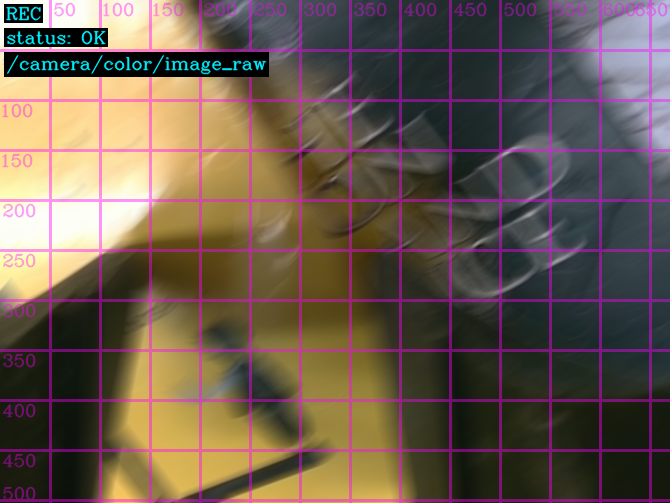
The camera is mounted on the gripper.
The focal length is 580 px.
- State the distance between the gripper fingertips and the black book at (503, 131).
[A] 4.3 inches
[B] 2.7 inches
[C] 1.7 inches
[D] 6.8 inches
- B
